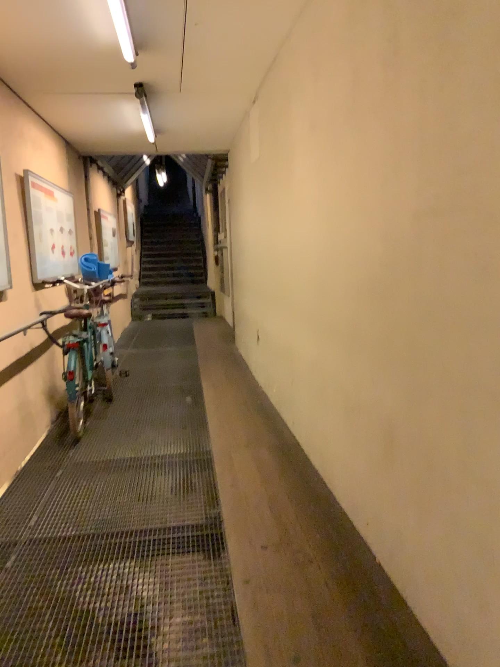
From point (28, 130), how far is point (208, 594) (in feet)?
12.8

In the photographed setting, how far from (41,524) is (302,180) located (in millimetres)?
2335

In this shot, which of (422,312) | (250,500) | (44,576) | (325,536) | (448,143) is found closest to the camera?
(448,143)

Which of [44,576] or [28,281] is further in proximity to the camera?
[28,281]

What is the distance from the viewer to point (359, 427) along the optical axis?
2.43 metres

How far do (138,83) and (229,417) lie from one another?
8.55 ft

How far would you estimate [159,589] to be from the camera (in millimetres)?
2178

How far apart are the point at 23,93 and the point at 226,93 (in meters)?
1.55

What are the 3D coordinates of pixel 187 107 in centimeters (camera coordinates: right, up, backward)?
(-52, 186, -471)

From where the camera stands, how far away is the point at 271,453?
361 cm

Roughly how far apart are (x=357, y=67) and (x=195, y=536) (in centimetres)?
216

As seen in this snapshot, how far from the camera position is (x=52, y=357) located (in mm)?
4348

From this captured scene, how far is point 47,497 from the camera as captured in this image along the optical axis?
3.05 m

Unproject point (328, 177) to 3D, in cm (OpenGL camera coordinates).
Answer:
(39, 73, -273)

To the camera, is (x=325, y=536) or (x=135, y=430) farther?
(x=135, y=430)

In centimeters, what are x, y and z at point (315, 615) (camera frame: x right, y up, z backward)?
(24, -104, -199)

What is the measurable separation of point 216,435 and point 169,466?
639mm

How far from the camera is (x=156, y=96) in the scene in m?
4.34

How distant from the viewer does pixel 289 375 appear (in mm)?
3891

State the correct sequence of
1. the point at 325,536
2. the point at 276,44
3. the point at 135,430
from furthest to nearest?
the point at 135,430
the point at 276,44
the point at 325,536

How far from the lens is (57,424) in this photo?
164 inches

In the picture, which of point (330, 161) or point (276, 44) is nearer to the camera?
point (330, 161)

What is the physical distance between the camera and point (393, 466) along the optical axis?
2.06 metres
